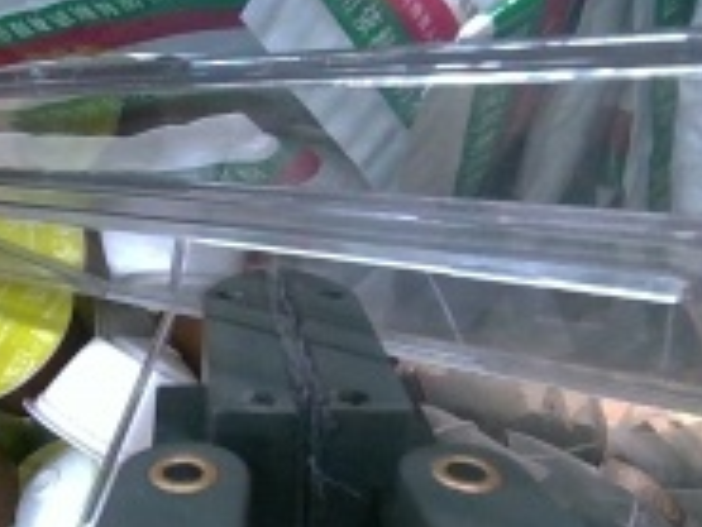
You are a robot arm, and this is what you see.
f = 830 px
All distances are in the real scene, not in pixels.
Input: Next, the distance between point <92, 115> and point <438, 32>. No need to be exact.
Output: 2in.
Input: For this photo, is point <601, 468> or point <92, 115> closer to the camera?
Output: Point <92, 115>.
Input: Depth estimate for point <438, 32>, please. No need to be exact.
Output: 5in.
